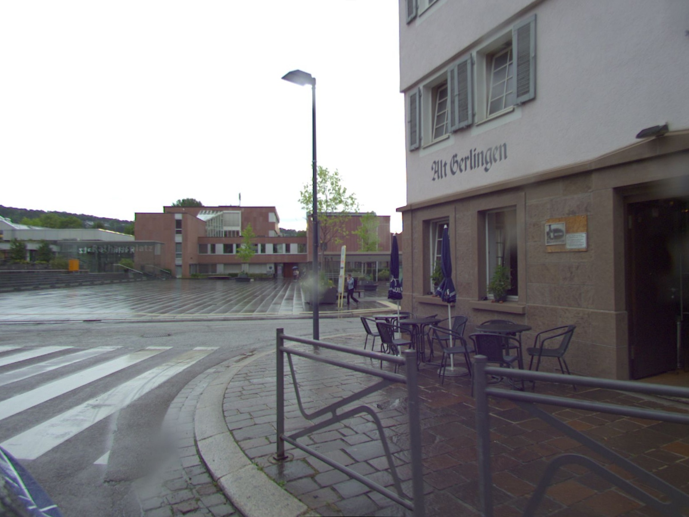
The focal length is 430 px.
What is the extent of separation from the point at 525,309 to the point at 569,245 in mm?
1087

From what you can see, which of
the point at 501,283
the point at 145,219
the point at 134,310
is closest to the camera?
the point at 501,283

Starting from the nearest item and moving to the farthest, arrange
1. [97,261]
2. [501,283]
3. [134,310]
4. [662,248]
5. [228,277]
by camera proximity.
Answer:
[662,248] → [501,283] → [134,310] → [97,261] → [228,277]

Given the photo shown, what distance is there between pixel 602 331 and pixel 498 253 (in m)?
2.22

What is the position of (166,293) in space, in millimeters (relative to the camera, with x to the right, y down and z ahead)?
(-26021, 5011, 63525)

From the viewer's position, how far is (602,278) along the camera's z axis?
513 centimetres

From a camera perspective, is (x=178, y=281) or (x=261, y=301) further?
(x=261, y=301)

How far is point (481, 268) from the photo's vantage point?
23.3 ft

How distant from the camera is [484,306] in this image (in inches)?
270

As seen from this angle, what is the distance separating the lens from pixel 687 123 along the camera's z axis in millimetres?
4374

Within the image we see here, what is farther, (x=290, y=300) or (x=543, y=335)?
(x=290, y=300)

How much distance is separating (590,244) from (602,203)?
0.51 metres

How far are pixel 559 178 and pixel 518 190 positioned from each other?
71 centimetres

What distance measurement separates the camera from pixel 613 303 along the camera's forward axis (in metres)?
5.02

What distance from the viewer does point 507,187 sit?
6433 mm

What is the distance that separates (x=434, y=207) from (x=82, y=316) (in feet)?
50.6

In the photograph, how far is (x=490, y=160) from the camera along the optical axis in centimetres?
689

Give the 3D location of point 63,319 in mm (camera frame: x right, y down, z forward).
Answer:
(-10413, 2210, 16157)

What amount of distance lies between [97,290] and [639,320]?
4143cm

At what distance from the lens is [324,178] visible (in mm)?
23438

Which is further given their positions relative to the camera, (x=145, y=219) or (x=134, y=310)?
(x=145, y=219)

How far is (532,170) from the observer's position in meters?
6.16

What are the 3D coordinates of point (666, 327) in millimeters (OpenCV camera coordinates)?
(4055, 845, 5327)
